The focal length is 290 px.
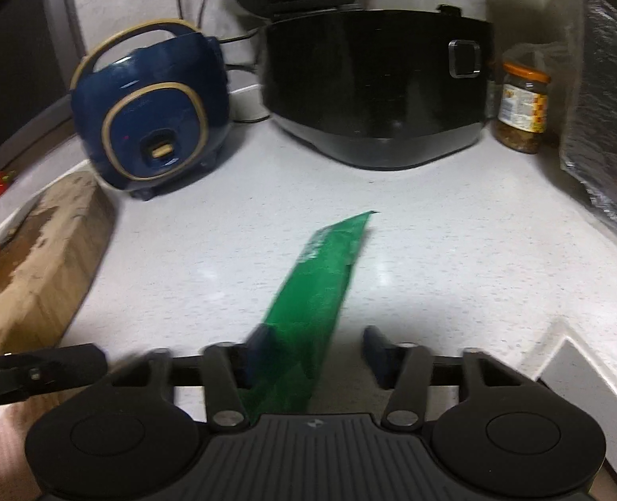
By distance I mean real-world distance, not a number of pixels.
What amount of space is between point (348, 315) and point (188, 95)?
0.272 metres

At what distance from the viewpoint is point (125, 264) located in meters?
0.254

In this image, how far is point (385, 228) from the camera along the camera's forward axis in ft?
0.757

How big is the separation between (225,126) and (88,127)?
17.6 centimetres

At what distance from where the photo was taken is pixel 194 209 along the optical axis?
0.300 metres

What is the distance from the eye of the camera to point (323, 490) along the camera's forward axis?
3.4 cm

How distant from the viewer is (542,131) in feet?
0.874

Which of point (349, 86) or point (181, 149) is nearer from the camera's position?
point (349, 86)

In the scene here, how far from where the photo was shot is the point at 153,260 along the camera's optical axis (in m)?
0.250

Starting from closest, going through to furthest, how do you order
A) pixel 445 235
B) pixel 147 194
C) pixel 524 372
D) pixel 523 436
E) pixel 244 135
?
pixel 523 436, pixel 524 372, pixel 445 235, pixel 147 194, pixel 244 135

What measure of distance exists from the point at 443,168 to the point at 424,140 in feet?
0.147

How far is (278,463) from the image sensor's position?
0.134ft

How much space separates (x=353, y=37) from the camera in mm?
205

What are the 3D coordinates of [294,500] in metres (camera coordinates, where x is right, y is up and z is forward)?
(-0.002, -0.038, 0.033)

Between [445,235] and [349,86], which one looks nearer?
[445,235]

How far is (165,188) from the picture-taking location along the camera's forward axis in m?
0.353

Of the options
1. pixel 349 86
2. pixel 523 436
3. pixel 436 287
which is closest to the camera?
pixel 523 436

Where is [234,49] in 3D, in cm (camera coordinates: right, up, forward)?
(-13.6, 36.7, 43.7)

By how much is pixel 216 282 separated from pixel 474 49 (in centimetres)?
32.3

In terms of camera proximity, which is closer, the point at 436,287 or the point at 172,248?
the point at 436,287

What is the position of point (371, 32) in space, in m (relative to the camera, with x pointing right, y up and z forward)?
(0.052, 0.185, 0.197)

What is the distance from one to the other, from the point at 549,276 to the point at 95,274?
1.353ft

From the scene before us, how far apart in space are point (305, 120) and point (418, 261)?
19.6 centimetres
